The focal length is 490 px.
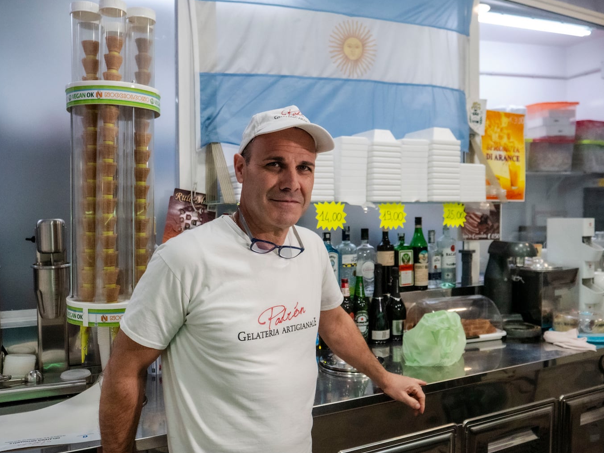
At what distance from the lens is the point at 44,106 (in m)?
1.96

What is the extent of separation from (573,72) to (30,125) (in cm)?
375

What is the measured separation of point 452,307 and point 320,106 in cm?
118

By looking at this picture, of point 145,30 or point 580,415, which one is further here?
point 580,415

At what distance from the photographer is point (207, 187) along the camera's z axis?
218 centimetres

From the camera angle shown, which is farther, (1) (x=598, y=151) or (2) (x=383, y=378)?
(1) (x=598, y=151)

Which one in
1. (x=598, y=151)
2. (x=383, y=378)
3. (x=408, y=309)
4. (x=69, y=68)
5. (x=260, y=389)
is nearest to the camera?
(x=260, y=389)

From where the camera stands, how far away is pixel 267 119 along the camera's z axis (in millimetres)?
1267

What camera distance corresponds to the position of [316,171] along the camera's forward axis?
2.04 metres

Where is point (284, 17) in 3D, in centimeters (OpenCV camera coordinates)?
(-8, -97, 232)

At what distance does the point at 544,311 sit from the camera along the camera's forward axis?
2.50m

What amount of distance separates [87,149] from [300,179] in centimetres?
78

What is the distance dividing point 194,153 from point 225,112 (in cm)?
23

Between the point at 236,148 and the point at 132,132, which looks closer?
the point at 132,132

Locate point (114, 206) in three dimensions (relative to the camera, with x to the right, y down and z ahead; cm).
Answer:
(-62, -7, 161)

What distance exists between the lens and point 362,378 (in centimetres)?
187

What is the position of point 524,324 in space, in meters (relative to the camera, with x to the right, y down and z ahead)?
(1.13, 0.50, 2.52)

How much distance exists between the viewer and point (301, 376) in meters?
1.29

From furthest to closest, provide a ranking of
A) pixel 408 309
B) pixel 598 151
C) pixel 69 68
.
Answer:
pixel 598 151 → pixel 408 309 → pixel 69 68

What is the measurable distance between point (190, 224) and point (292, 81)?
0.84m

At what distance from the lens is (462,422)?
1.89 m

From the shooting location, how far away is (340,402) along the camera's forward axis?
1621mm

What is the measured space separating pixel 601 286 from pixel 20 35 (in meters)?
2.98
